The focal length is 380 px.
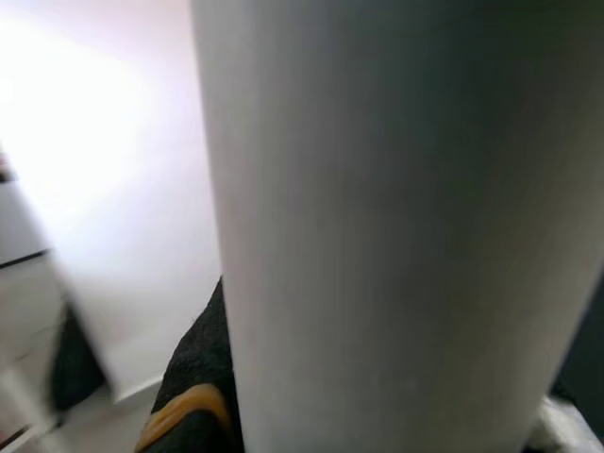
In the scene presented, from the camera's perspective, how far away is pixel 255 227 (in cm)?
5.8

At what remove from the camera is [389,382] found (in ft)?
0.192

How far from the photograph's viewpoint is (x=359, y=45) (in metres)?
0.045

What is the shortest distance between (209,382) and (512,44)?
0.065 metres

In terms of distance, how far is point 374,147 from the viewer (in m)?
0.047

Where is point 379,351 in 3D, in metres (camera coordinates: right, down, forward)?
(0.011, 0.019, 0.057)

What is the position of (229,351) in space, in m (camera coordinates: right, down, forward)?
(-0.013, 0.023, 0.068)

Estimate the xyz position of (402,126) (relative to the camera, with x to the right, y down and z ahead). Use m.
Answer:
(0.012, -0.011, 0.046)

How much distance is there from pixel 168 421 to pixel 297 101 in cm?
5.2

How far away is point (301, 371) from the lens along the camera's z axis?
0.200 feet

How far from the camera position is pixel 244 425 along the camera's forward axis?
6.6 cm

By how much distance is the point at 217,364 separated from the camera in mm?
66

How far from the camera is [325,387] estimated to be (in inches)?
2.38

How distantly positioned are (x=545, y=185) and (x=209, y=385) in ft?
0.192

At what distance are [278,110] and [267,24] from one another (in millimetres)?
11

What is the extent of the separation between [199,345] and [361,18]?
0.057 metres

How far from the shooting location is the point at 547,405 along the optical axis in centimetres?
6.4

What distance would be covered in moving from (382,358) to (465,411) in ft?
0.058
